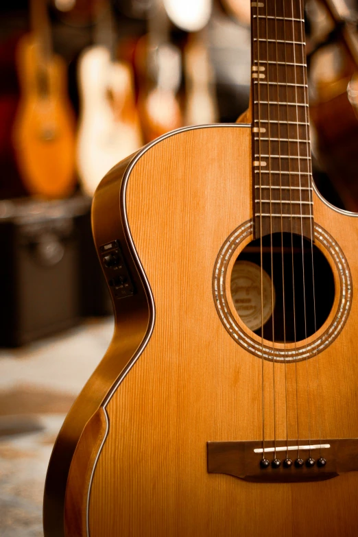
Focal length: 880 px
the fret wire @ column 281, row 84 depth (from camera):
81.2 centimeters
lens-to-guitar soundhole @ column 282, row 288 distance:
80.2 centimeters
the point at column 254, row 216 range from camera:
79.0 centimeters
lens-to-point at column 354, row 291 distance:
80.4 centimeters
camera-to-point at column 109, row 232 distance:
79.0 centimeters
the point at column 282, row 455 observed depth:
77.2 centimeters
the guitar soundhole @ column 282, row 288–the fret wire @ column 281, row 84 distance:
18.8 centimeters
